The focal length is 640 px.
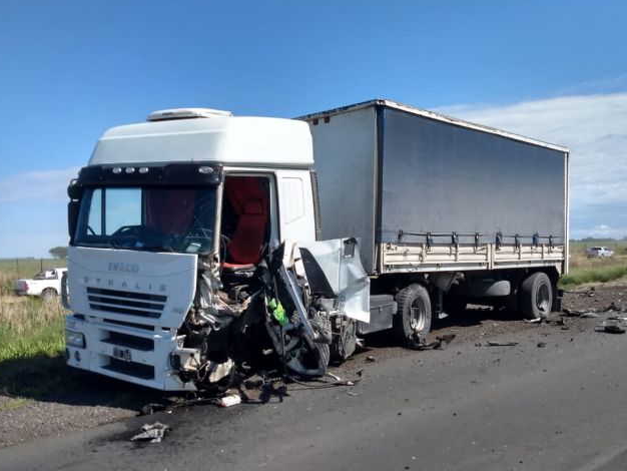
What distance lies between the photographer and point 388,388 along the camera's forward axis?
7.80 meters

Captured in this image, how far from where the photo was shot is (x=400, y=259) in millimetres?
9876

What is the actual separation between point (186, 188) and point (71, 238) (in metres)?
1.76

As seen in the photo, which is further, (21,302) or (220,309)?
(21,302)

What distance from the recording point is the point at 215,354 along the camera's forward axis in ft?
23.2

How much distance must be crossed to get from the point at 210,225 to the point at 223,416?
2001mm

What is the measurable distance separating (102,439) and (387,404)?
9.89ft

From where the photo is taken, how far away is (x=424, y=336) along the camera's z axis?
10.8m

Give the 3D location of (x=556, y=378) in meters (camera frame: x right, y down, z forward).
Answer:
(3.10, 1.82, 8.25)

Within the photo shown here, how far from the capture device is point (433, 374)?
8.55m

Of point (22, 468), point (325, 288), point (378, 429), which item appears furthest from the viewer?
point (325, 288)

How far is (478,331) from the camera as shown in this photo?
1247cm

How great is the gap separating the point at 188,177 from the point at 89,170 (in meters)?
1.55

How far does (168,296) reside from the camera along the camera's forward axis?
6602 millimetres

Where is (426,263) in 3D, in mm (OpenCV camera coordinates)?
(1835, 451, 10537)

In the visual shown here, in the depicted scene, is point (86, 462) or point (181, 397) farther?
point (181, 397)

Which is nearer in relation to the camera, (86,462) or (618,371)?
(86,462)

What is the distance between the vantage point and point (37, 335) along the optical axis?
33.6ft

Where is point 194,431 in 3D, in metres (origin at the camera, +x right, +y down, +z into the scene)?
(-1.14, 1.89, 6.13)

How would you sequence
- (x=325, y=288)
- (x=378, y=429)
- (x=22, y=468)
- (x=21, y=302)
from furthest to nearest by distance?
(x=21, y=302) > (x=325, y=288) > (x=378, y=429) > (x=22, y=468)

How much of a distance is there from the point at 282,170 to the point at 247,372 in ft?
8.60

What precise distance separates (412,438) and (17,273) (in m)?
31.0

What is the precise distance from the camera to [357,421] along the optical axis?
6459mm
